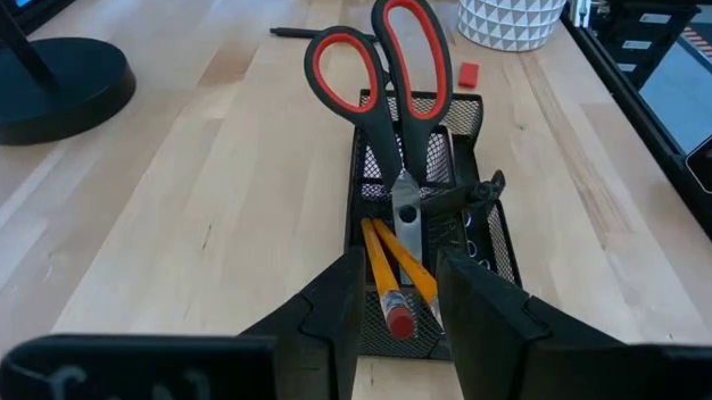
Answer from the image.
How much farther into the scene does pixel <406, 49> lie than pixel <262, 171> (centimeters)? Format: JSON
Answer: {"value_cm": 14.8}
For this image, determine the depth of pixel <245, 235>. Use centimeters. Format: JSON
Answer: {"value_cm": 27.9}
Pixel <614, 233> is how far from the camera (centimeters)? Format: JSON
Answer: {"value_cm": 29.3}
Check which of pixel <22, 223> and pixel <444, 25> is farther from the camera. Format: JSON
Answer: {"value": "pixel <444, 25>"}
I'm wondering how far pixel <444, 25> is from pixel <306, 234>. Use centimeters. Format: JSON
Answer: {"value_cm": 40.0}
